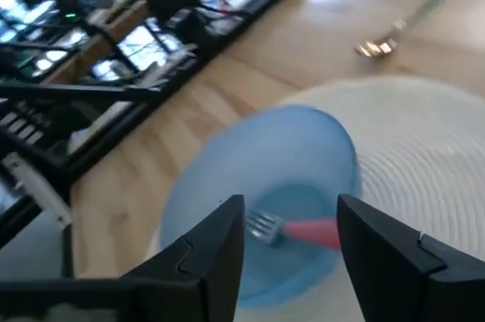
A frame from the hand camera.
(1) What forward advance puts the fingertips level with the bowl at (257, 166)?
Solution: The bowl at (257, 166): 200 millimeters.
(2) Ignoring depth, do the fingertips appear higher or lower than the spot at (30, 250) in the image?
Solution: The fingertips are higher in the image.
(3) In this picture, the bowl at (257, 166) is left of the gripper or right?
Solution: Hmm, left.
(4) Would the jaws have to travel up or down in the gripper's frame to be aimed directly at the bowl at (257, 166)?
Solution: Move the gripper down.
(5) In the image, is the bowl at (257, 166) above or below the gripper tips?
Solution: In the image, the bowl at (257, 166) is above the gripper tips.
